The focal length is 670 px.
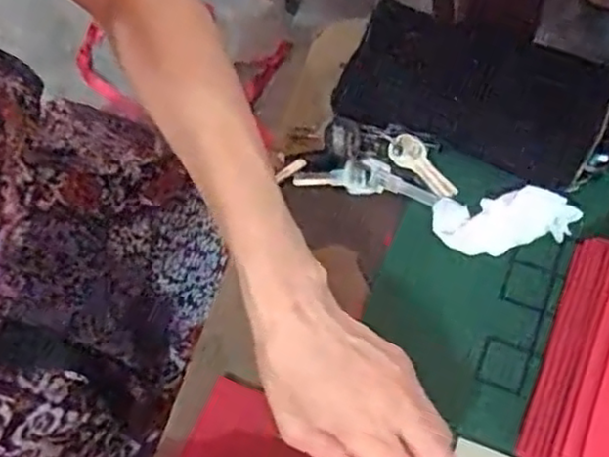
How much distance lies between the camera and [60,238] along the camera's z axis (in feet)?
1.603

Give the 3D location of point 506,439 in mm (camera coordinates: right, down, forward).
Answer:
(125, 130, 408)

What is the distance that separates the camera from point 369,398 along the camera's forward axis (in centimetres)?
33.7

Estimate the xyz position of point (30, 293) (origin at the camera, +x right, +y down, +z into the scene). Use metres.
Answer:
(-0.174, 0.041, 0.448)

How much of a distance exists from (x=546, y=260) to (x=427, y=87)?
21.5 cm

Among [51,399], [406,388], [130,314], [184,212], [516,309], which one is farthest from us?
[184,212]

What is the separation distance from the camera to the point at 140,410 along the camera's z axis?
0.576m

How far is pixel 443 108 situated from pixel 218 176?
0.925 feet

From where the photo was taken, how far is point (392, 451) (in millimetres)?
333

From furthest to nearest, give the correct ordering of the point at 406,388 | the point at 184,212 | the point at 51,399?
the point at 184,212, the point at 51,399, the point at 406,388

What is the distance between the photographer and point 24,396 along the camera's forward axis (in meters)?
0.463

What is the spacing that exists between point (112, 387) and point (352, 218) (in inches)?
8.76

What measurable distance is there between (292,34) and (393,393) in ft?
3.015

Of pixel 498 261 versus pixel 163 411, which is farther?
pixel 163 411

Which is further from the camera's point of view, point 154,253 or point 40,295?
point 154,253

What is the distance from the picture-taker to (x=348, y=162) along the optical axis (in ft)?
1.566

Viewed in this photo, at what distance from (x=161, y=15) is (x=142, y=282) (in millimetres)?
227

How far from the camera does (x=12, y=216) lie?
14.34 inches

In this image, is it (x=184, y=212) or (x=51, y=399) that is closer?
(x=51, y=399)

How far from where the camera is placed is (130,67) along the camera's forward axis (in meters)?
0.400

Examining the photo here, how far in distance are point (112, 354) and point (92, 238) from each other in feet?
0.287

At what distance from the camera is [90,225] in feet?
1.691

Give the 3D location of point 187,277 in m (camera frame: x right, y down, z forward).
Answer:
(-0.098, 0.041, 0.577)
